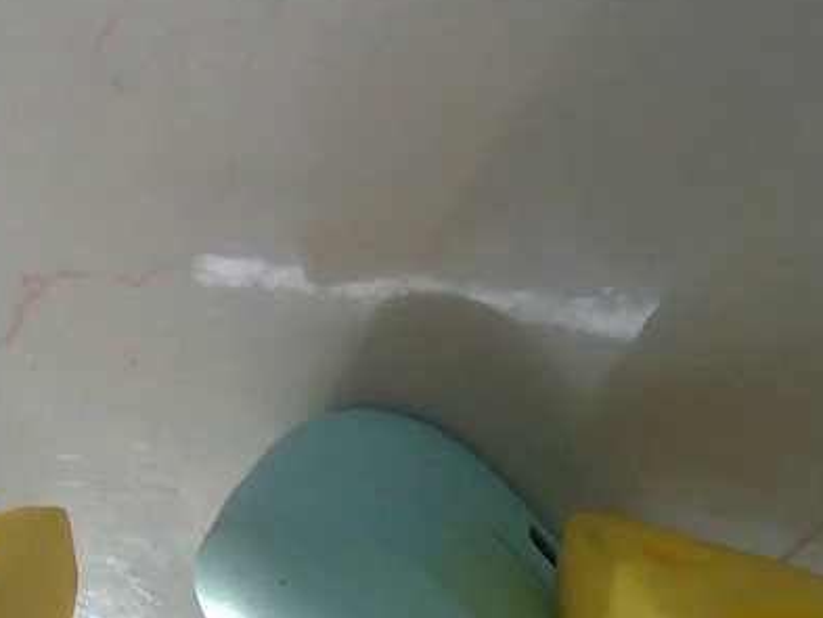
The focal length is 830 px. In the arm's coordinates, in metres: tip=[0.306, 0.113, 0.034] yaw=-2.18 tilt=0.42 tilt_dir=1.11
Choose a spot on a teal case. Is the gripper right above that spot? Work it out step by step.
Teal case: at (373, 587)
Spot straight below the gripper: (315, 547)
Offset right in the image ≈ 0.009 m
Offset up in the image ≈ 0.004 m
Image right, in the arm's axes = (cos(yaw), sin(yaw)) = (cos(-2.18), sin(-2.18)) = (-0.572, -0.820)
Image up, in the arm's axes = (-sin(yaw), cos(yaw)) = (0.820, -0.572)
Move = offset right × image right + offset up × image up = 0.009 × (-0.572, -0.820) + 0.004 × (0.820, -0.572) = (-0.002, -0.010) m
Target = tip + move = (0.306, 0.113) + (-0.002, -0.010) = (0.304, 0.103) m
Length of the move = √((-0.002)² + (-0.010)²) = 0.010 m
Lined up (within 0.02 m)? 0.010 < 0.02, so yes
